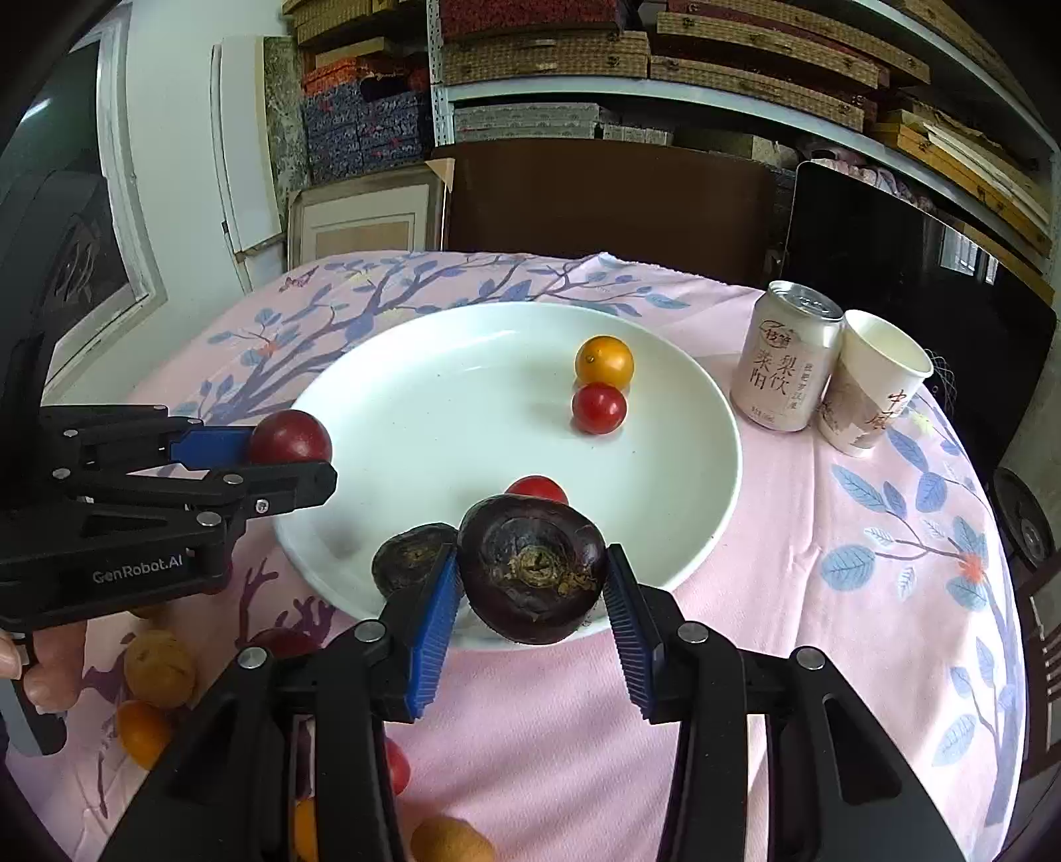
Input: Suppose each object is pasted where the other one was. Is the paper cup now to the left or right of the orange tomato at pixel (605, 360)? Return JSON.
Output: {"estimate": "left"}
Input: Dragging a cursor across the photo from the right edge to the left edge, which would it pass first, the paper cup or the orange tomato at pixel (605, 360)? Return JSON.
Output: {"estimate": "the paper cup"}
